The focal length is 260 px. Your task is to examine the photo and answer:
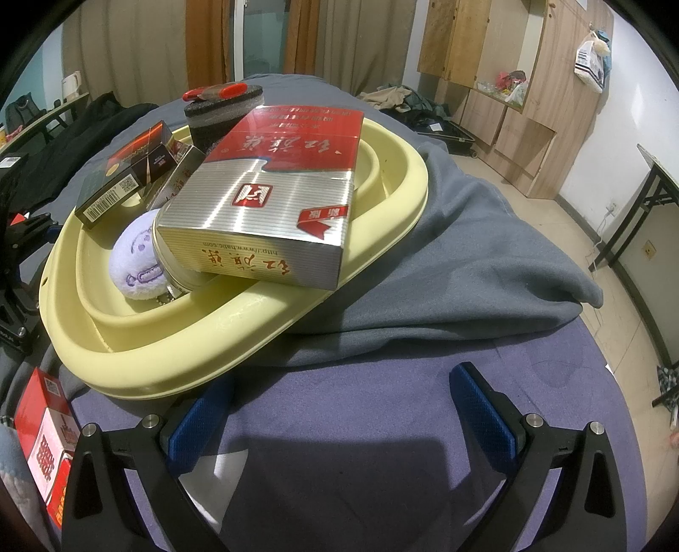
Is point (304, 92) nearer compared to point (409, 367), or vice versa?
point (409, 367)

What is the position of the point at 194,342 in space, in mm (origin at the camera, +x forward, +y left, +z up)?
(67, 42, -15)

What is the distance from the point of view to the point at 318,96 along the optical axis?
0.352 meters

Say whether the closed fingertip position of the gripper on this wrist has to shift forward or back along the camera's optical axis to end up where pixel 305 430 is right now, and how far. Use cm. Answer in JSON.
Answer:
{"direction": "back", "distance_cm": 3.0}

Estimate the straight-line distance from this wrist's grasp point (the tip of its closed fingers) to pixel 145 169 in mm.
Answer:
186

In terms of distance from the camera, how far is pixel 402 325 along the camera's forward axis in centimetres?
11.6

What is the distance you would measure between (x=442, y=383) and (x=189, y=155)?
21.7 cm

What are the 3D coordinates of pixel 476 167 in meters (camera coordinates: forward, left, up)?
(1.405, -0.891, 0.801)

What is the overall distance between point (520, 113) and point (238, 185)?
1776mm

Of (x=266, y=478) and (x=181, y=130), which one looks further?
(x=181, y=130)

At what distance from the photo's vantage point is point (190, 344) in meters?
0.066

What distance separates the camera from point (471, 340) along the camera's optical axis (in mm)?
129

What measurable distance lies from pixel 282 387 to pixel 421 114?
1.874 metres

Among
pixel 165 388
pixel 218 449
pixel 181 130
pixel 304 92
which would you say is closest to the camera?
pixel 165 388

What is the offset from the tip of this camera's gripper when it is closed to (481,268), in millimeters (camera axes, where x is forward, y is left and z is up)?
(1, -77, 49)

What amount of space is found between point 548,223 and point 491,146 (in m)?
0.657

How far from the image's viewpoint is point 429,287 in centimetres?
12.2

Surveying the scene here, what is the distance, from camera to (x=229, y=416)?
0.098 m

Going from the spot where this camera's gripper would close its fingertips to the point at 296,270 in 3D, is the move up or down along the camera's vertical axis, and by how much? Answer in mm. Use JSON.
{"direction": "up", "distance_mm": 42}

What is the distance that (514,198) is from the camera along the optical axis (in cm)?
122.3

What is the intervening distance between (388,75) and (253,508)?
7.564 ft

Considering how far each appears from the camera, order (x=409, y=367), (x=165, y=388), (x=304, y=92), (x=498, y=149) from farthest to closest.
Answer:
(x=498, y=149) > (x=304, y=92) > (x=409, y=367) > (x=165, y=388)

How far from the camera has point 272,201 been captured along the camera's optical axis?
68 millimetres

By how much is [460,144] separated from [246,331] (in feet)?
6.039

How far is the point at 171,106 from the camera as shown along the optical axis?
40.1 centimetres

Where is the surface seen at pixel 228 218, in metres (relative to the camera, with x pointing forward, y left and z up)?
(0.064, 0.030, 0.019)

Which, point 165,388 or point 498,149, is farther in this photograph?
point 498,149
